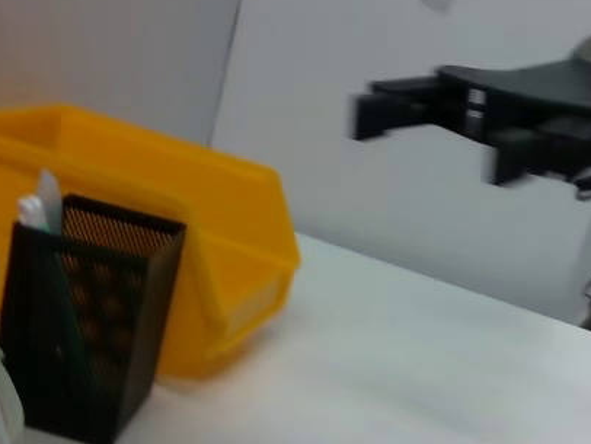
Measured end to end, the pen holder is approximately 12.9 cm.
The z-distance from the camera to the pen holder is 44.1 cm.
The span of the pen holder from edge to edge is 8.9 cm.
